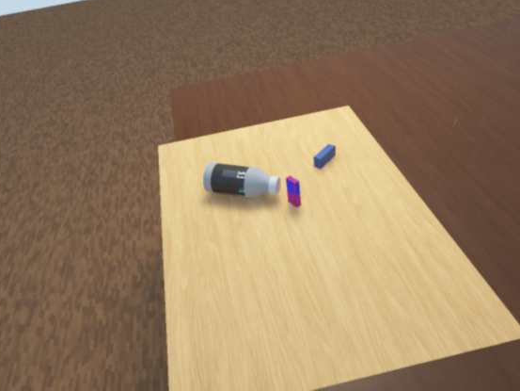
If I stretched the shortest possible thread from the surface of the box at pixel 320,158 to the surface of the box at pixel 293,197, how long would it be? 0.10 m.
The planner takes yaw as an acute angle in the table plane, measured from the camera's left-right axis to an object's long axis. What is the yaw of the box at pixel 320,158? 50 deg.
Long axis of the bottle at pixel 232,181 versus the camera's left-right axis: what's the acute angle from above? 19 deg.
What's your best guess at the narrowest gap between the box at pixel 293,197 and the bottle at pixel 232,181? 0.02 m.
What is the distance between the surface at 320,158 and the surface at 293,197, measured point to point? 0.11 m.
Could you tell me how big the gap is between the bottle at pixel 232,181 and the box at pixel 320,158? 0.09 m.
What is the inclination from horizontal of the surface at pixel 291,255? 0 deg.
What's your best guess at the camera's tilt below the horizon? 40 deg.
